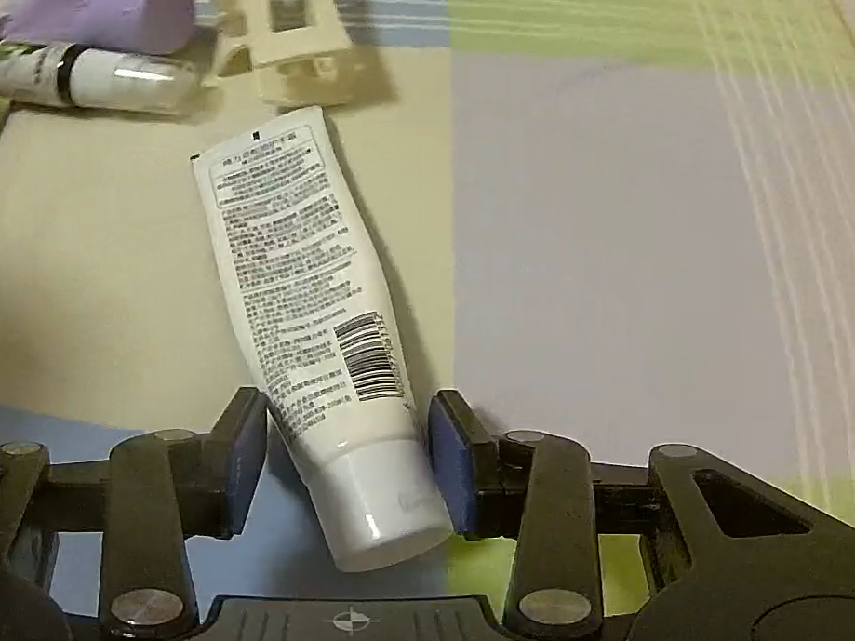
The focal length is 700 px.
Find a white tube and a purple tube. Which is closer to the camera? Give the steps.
White tube: pixel (297, 261), depth ≈ 17.3 cm
Purple tube: pixel (116, 14), depth ≈ 22.4 cm
Compare the depths: 17.3 < 22.4
Closer: white tube
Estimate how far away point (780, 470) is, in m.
0.154
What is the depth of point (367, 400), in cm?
13.8
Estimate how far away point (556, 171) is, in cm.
20.9
